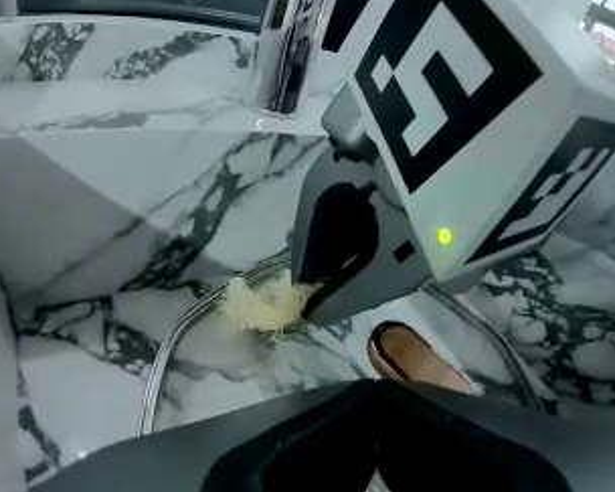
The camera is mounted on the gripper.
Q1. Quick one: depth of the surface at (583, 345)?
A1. 7.9 in

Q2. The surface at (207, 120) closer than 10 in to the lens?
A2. Yes

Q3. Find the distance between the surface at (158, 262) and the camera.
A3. 8.9 in

